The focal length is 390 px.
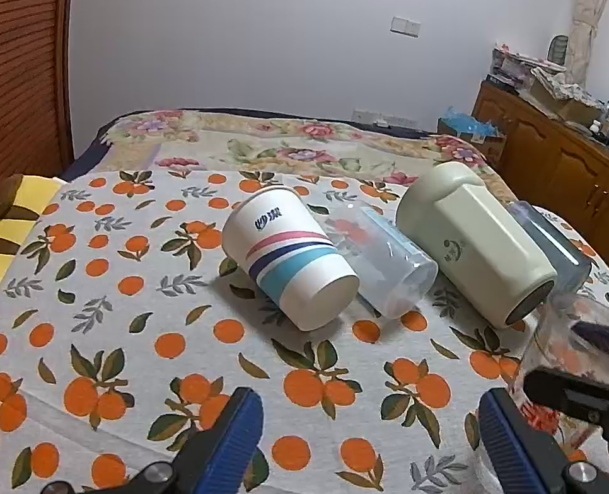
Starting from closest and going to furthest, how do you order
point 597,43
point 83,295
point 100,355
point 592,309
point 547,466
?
1. point 547,466
2. point 592,309
3. point 100,355
4. point 83,295
5. point 597,43

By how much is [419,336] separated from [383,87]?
7.104 feet

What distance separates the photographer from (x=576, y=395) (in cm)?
12.3

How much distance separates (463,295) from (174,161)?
2.888 ft

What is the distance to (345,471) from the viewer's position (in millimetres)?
182

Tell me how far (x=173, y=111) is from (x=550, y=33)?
7.670 feet

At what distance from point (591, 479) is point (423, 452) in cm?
16.1

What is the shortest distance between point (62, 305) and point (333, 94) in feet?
7.00

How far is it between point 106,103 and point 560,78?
8.465ft

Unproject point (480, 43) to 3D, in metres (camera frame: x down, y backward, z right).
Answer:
(-1.303, -1.988, 1.009)

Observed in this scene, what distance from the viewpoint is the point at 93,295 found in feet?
0.85

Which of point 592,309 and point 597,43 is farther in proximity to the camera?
point 597,43

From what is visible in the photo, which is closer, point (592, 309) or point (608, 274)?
point (592, 309)

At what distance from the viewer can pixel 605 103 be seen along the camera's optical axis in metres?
1.56

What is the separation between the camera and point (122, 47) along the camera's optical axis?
175.9 centimetres

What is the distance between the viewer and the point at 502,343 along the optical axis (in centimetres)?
27.5

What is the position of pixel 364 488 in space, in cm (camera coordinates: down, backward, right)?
(12.6, -17.4, 2.7)

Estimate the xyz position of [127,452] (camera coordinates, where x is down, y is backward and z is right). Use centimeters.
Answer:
(10.5, -17.3, -10.1)

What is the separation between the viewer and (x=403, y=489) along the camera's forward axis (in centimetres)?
17.5

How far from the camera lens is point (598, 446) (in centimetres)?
19.6

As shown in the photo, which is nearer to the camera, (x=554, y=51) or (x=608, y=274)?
(x=608, y=274)

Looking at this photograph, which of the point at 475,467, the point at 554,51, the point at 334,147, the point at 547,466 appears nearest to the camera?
the point at 547,466

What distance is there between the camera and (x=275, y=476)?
176mm
